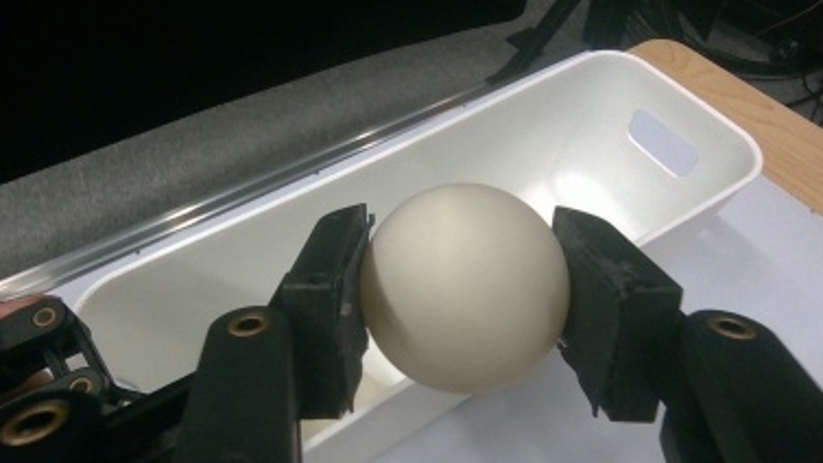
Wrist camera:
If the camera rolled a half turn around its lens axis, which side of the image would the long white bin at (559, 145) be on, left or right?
Left.
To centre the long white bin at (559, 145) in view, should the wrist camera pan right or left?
Right.
